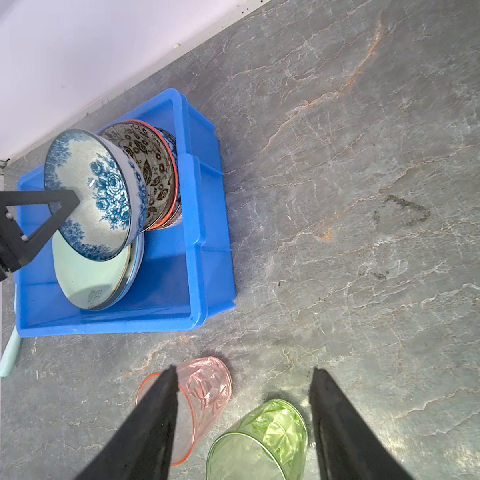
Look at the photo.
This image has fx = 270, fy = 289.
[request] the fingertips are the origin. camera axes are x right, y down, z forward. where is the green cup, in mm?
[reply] 14, 124, 135
